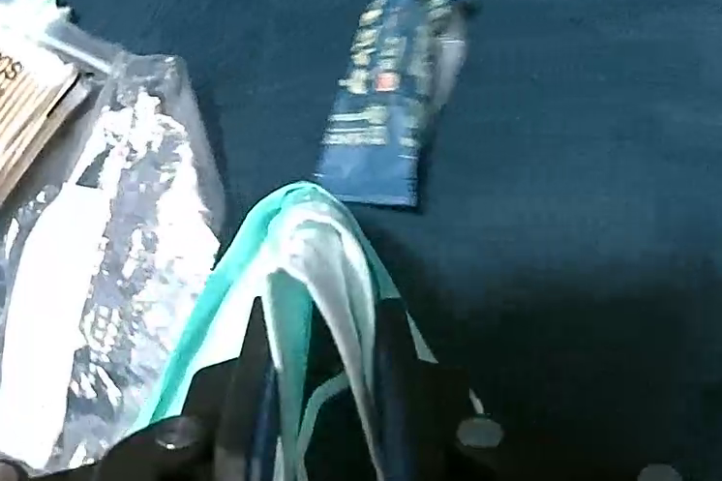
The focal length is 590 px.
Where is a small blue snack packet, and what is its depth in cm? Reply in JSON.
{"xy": [399, 85], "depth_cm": 16.9}
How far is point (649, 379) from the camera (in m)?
0.134
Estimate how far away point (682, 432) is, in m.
0.126
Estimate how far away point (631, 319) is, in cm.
14.2
